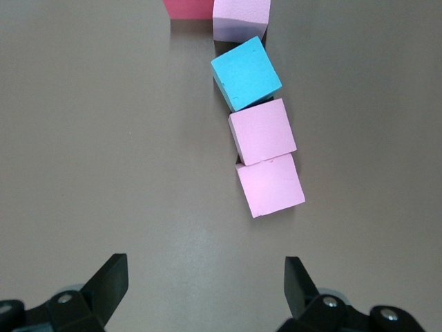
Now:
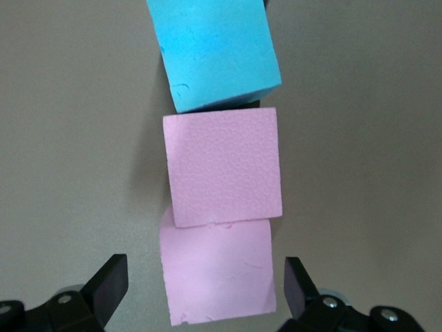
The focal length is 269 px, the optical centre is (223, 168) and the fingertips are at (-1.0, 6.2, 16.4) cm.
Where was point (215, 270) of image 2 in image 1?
[269, 185]
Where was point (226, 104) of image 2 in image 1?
[257, 101]
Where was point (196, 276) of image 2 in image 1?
[260, 189]
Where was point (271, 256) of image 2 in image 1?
[296, 172]
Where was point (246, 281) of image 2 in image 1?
[286, 188]
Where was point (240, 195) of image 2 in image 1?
[274, 144]
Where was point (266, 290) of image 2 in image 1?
[297, 190]
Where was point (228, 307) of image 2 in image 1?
[279, 203]
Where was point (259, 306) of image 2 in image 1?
[295, 200]
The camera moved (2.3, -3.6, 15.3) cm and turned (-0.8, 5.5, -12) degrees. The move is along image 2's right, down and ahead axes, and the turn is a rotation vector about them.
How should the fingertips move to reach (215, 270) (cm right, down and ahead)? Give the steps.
Match in image 1: (269, 185)
Lens distortion: small
Corrected for the turn = (269, 185) rotated by (0.8, -5.5, 12) degrees = (239, 187)
Disparity in y = 187 - 270 = -83 px
Pixels from centre = 187 - 168 = 19 px
Depth = (focal length × move down - pixels from centre × move ahead) / disparity = (269 × (-3.6) - 19 × 15.3) / (-83) = (-968.4 - 290.7) / (-83) = -1259.1 / (-83) = 15.2 cm
Right of the camera = (x - centre x) × depth / focal length = (215 - 223) × 15.2 / 269 = -0.5 cm
Down from the camera = (y - centre y) × depth / focal length = (270 - 168) × 15.2 / 269 = 5.8 cm
Offset = (right, down, depth) - fingertips = (-0.5, 5.8, 15.2) - (-1.0, 6.2, 16.4) = (0.5, -0.4, -1.2) cm
Between the fingers? yes
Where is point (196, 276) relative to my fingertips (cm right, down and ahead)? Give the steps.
Match in image 1: (260, 189)
Lens distortion: small
Corrected for the turn = (260, 189) rotated by (0.8, -5.5, 12) degrees = (229, 190)
Disparity in y = 190 - 276 = -86 px
Pixels from centre = 190 - 168 = 22 px
Depth = (focal length × move down - pixels from centre × move ahead) / disparity = (269 × (-3.6) - 22 × 15.3) / (-86) = (-968.4 - 336.6) / (-86) = -1305 / (-86) = 15.2 cm
Right of the camera = (x - centre x) × depth / focal length = (196 - 223) × 15.2 / 269 = -1.5 cm
Down from the camera = (y - centre y) × depth / focal length = (276 - 168) × 15.2 / 269 = 6.1 cm
Offset = (right, down, depth) - fingertips = (-1.5, 6.1, 15.2) - (-1.0, 6.2, 16.4) = (-0.5, -0.1, -1.2) cm
Between the fingers? yes
